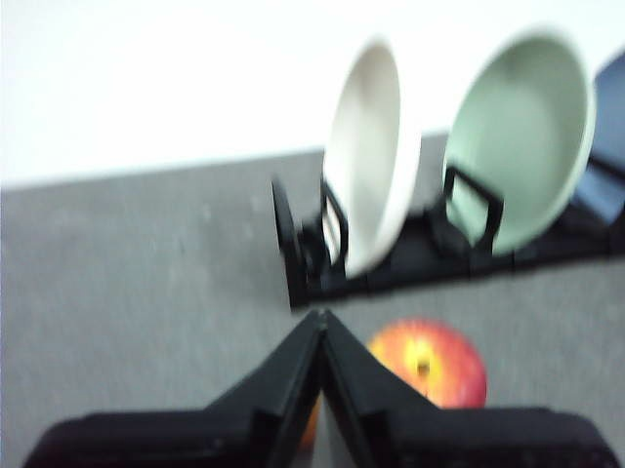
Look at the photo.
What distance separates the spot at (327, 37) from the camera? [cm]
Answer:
68.5cm
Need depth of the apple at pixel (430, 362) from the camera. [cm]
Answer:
25.3cm
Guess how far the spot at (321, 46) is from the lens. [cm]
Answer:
69.0cm
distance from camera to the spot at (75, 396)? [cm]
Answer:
32.0cm
